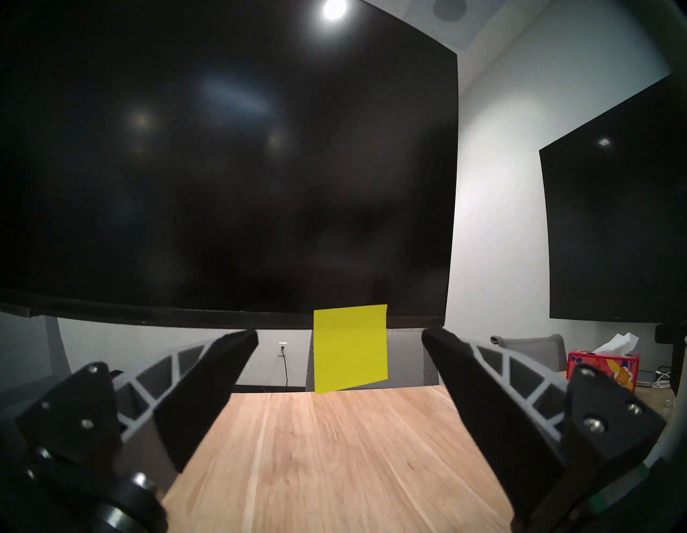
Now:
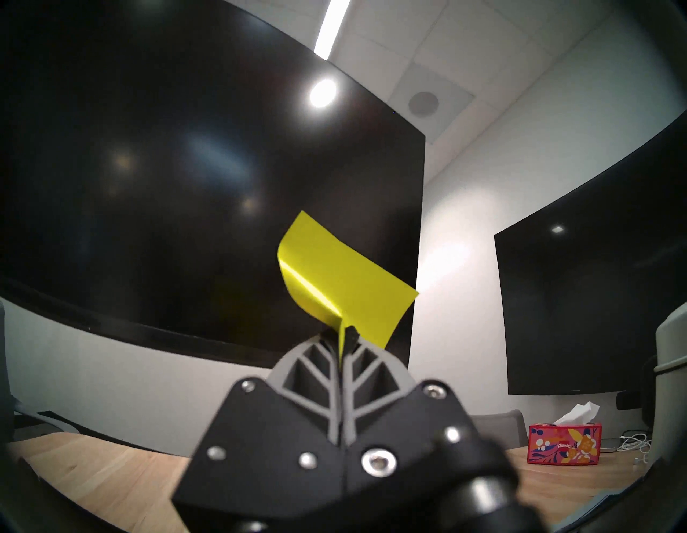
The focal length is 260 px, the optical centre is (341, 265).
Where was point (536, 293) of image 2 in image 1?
[582, 213]
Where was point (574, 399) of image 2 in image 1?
[615, 328]
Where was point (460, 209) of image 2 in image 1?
[500, 121]
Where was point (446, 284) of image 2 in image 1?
[487, 205]
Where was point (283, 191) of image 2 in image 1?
[307, 132]
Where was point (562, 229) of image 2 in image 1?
[607, 145]
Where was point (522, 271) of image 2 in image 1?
[569, 189]
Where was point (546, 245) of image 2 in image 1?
[593, 160]
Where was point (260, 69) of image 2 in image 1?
[262, 0]
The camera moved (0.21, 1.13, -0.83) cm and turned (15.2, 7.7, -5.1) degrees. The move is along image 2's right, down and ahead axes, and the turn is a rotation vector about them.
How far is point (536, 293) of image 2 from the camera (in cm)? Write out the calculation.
Same point in image 1: (582, 213)
Lens distortion: too large to triangulate
Depth by eye ≈ 123.5 cm
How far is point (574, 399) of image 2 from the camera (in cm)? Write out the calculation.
Same point in image 1: (615, 328)
Lens distortion: too large to triangulate
Depth by eye ≈ 99.2 cm
